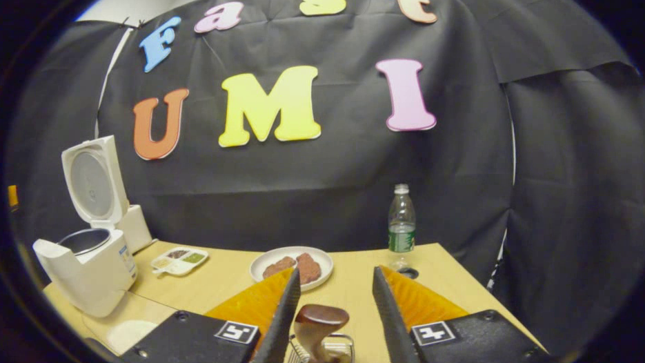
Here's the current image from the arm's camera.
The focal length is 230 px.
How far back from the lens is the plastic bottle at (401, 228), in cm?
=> 44.8cm
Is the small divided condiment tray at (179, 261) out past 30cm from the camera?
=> Yes
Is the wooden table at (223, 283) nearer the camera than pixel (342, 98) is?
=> Yes
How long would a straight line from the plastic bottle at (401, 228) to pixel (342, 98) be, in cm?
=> 48.6cm
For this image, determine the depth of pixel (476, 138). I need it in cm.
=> 63.1cm
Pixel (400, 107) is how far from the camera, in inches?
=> 25.4in
